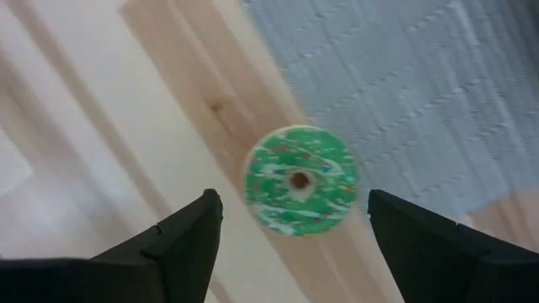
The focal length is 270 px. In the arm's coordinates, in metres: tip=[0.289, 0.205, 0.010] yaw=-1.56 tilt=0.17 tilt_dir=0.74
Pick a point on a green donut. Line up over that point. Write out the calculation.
Green donut: pixel (301, 178)
Where the gripper would land: (297, 195)
Error right in the image: about 0.002 m
Error up in the image: about 0.006 m
Image right, in the arm's axes = (cos(yaw), sin(yaw)) = (cos(-1.56), sin(-1.56)) = (0.011, -1.000)
Image up, in the arm's axes = (-sin(yaw), cos(yaw)) = (1.000, 0.011)
Move = error right * image right + error up * image up = 0.002 * (0.011, -1.000) + 0.006 * (1.000, 0.011) = (0.006, -0.002) m
New position = tip + move = (0.289, 0.205) + (0.006, -0.002) = (0.295, 0.203) m
Distance to move = sqrt(0.006^2 + (-0.002)^2) = 0.006 m
Lined up before the move (within 0.02 m)? 0.006 < 0.02, so yes
